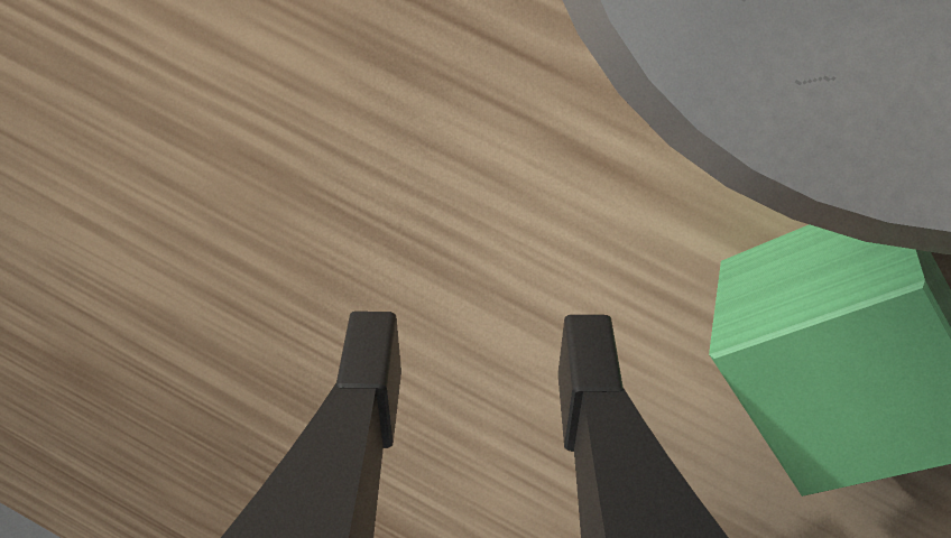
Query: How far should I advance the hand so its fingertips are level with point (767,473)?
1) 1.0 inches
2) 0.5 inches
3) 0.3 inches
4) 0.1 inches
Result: 1
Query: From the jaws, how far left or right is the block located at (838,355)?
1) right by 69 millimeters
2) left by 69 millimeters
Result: 1
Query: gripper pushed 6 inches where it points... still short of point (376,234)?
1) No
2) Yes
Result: 1
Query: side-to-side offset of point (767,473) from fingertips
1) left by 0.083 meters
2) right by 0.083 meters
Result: 2
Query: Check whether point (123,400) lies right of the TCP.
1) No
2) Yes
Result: 1
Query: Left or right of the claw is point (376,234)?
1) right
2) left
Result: 2
